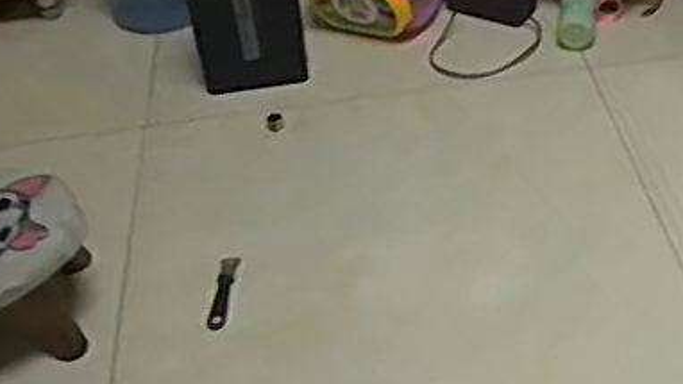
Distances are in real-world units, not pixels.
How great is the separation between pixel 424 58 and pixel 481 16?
0.151 meters

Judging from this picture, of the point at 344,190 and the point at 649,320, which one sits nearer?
the point at 649,320

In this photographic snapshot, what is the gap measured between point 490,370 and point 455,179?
0.464 m

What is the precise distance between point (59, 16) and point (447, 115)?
0.822 meters

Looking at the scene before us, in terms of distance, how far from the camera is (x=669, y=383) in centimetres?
130.7

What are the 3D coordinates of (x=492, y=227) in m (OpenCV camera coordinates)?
(0.241, 0.057, 1.622)

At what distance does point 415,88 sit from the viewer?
190.5cm

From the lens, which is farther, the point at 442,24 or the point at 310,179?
the point at 442,24

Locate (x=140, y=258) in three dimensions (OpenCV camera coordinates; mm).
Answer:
(-285, 94, 1490)

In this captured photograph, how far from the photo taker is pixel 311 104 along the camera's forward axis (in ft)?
6.139

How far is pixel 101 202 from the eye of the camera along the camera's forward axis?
1912mm

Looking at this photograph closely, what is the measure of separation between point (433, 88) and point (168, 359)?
2.478 feet

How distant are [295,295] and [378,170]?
31.0 centimetres

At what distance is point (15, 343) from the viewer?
142.8 cm

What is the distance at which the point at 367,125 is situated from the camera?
1.849 meters

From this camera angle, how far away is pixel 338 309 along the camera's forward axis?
5.080 ft

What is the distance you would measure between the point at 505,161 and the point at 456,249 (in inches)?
10.15

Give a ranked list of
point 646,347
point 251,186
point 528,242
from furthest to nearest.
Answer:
point 251,186
point 528,242
point 646,347

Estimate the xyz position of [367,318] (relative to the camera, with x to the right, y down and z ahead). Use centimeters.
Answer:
(3.9, 18.8, 151.8)

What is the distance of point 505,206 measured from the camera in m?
1.686

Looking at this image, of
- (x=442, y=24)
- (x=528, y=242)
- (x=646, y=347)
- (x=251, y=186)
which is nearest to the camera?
(x=646, y=347)

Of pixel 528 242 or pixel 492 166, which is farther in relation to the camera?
pixel 492 166

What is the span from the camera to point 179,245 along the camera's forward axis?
5.271ft
